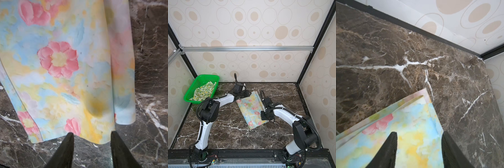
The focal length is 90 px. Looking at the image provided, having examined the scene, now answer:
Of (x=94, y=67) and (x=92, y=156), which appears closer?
(x=94, y=67)

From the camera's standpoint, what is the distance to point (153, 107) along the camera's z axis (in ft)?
0.430

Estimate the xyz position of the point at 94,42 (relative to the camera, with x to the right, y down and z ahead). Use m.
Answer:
(0.013, -0.044, 0.104)

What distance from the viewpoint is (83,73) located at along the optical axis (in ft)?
0.384

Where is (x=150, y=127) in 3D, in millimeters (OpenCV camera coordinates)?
(106, 65, 139)

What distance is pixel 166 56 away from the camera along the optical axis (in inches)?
4.39

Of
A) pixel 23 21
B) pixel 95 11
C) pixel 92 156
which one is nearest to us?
pixel 95 11

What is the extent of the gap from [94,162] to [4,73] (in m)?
0.219

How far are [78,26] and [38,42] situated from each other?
55 millimetres

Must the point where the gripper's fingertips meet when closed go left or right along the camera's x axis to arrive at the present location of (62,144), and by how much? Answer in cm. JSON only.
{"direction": "left", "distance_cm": 2.5}

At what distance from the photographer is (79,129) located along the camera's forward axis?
14.0 cm

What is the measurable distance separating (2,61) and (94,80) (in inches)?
5.40

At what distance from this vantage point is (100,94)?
0.372 feet

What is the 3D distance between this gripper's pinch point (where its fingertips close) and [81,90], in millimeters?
51

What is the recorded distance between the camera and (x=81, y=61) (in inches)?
4.52

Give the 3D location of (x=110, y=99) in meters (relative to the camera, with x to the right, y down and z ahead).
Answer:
(0.034, 0.017, 0.114)

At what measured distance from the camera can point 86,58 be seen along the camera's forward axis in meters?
0.111

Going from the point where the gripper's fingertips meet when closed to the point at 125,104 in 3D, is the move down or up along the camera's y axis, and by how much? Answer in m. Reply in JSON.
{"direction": "up", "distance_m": 0.025}

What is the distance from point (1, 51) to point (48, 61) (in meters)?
0.072

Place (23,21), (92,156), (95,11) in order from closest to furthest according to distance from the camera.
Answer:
(95,11), (23,21), (92,156)

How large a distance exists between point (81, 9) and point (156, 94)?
0.142 m

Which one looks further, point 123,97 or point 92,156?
point 92,156

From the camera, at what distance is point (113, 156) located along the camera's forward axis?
3.26 inches

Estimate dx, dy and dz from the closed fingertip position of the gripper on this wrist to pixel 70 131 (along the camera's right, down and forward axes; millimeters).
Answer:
(-28, 20, 57)

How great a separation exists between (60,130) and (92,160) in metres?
0.095

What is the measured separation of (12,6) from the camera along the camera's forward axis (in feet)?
0.404

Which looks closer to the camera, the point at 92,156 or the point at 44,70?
the point at 44,70
